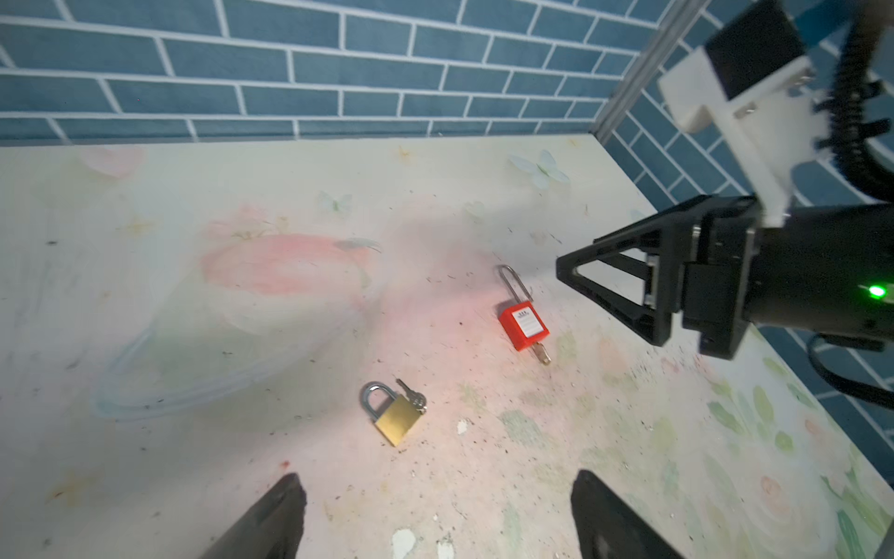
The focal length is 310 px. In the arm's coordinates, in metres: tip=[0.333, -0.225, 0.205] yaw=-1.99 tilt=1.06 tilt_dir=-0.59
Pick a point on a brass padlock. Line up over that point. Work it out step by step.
Brass padlock: pixel (398, 416)
Spot straight below the gripper: (361, 510)
Offset right in the picture ≈ 0.025 m
Offset up in the picture ≈ 0.067 m
Picture right, in the arm's axes = (cos(yaw), sin(yaw)) = (cos(-1.99), sin(-1.99)) = (-0.407, -0.913)
Picture up, in the arm's axes = (-sin(yaw), cos(yaw)) = (0.913, -0.407)
Move = offset right × picture right + offset up × picture up = 0.025 × (-0.407, -0.913) + 0.067 × (0.913, -0.407) = (0.051, -0.050) m
New position = tip + move = (0.333, -0.225) + (0.051, -0.050) = (0.384, -0.275) m
Distance to move = √(0.051² + (-0.050)²) = 0.071 m
Lined up to begin with (within 0.02 m)? 0.071 ≥ 0.02, so no
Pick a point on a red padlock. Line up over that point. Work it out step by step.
Red padlock: pixel (519, 319)
Spot straight below the gripper: (361, 510)
Offset right in the picture ≈ 0.154 m
Offset up in the picture ≈ 0.172 m
Picture right, in the arm's axes = (cos(yaw), sin(yaw)) = (cos(-1.99), sin(-1.99)) = (-0.407, -0.913)
Picture up, in the arm's axes = (-sin(yaw), cos(yaw)) = (0.913, -0.407)
Move = offset right × picture right + offset up × picture up = 0.154 × (-0.407, -0.913) + 0.172 × (0.913, -0.407) = (0.094, -0.211) m
New position = tip + move = (0.333, -0.225) + (0.094, -0.211) = (0.427, -0.436) m
Distance to move = √(0.094² + (-0.211)²) = 0.231 m
Lined up to begin with (within 0.02 m)? 0.231 ≥ 0.02, so no
